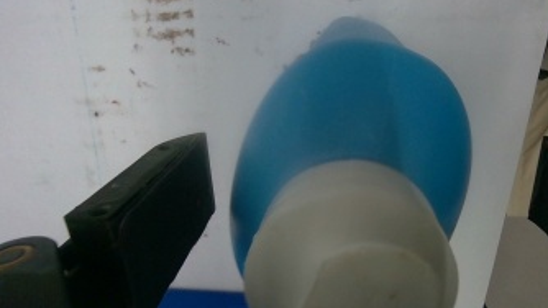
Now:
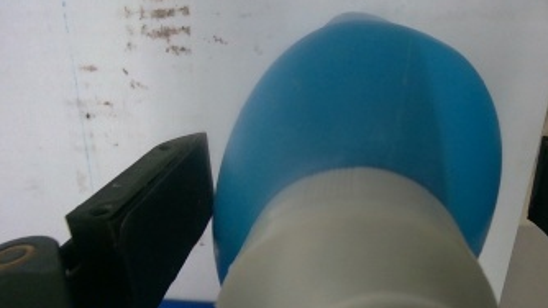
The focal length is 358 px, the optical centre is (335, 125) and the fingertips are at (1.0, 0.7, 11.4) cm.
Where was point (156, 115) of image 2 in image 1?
[162, 113]
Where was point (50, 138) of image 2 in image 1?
[60, 135]
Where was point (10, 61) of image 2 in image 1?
[21, 62]
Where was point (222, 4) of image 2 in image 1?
[224, 7]
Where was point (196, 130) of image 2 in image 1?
[196, 129]
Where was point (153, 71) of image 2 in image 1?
[159, 71]
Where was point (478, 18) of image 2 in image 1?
[466, 21]
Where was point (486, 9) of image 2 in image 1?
[473, 11]
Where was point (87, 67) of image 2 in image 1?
[96, 68]
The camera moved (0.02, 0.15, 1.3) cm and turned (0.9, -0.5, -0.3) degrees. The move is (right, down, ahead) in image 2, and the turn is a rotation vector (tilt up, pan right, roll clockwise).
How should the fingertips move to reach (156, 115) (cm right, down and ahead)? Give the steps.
In image 1: (162, 113)
Lens distortion: small
Corrected for the turn = (162, 113) rotated by (-0.9, 0.5, 0.3) degrees = (166, 118)
Shift in x = 166 - 156 = 10 px
Pixels from centre = 166 - 335 = -169 px
Depth = (focal length × move right - pixels from centre × move ahead) / shift = (358 × 0.02 - (-169) × 1.3) / 10 = (7.16 - (-219.7)) / 10 = 226.86 / 10 = 22.7 cm
Right of the camera = (x - centre x) × depth / focal length = (156 - 335) × 22.7 / 358 = -11.3 cm
Down from the camera = (y - centre y) × depth / focal length = (115 - 125) × 22.7 / 358 = -0.6 cm
From the fingertips = (right, down, depth) - fingertips = (-11.3, -0.6, 22.7) - (1.0, 0.7, 11.4) = (-12.3, -1.3, 11.3) cm
Is that point where the fingertips would close? no
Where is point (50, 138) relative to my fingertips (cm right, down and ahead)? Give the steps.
In image 1: (60, 135)
Lens distortion: small
Corrected for the turn = (60, 135) rotated by (-0.9, 0.5, 0.3) degrees = (65, 139)
Shift in x = 65 - 50 = 15 px
Pixels from centre = 65 - 335 = -270 px
Depth = (focal length × move right - pixels from centre × move ahead) / shift = (358 × 0.02 - (-270) × 1.3) / 15 = (7.16 - (-351)) / 15 = 358.16 / 15 = 23.9 cm
Right of the camera ≈ -19.3 cm
Down from the camera ≈ 0.9 cm
From the fingertips = (right, down, depth) - fingertips = (-19.3, 0.9, 23.9) - (1.0, 0.7, 11.4) = (-20.3, 0.2, 12.5) cm
Is that point where the fingertips would close? no
